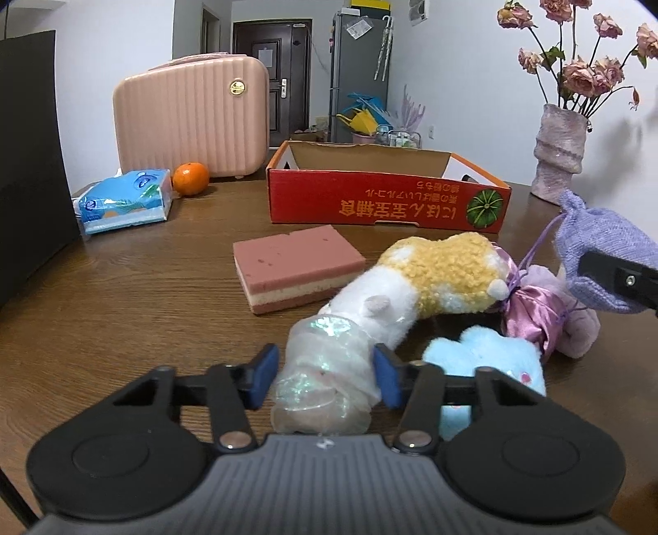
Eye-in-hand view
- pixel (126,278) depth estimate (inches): 10.8
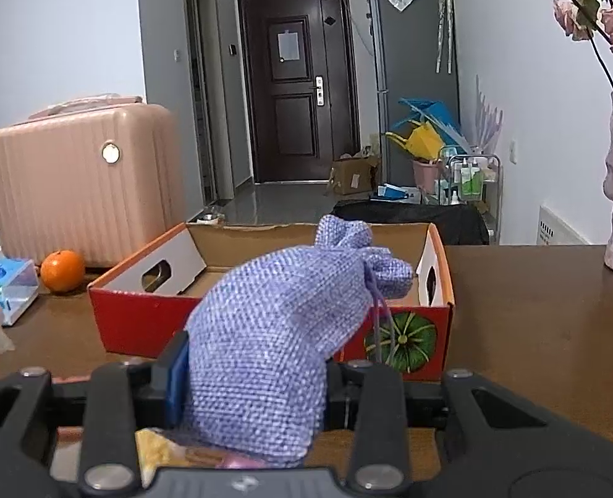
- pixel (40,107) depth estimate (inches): 109.1
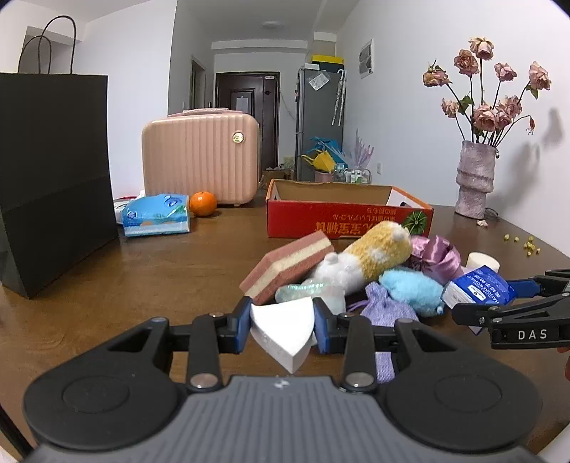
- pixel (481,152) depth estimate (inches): 24.0
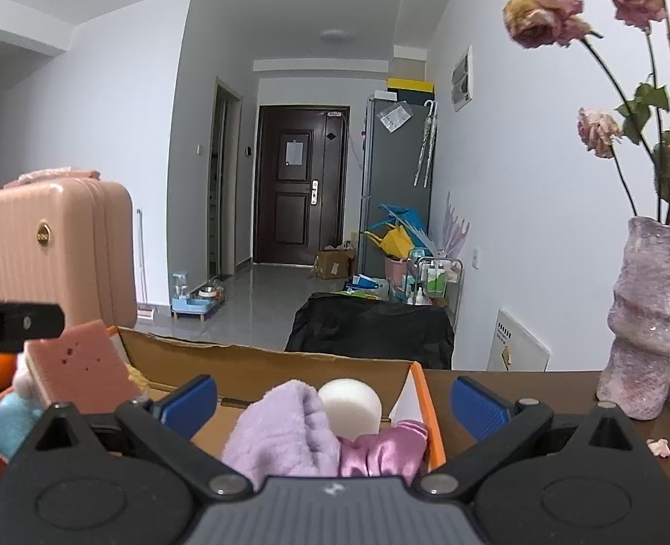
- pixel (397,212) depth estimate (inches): 100.8
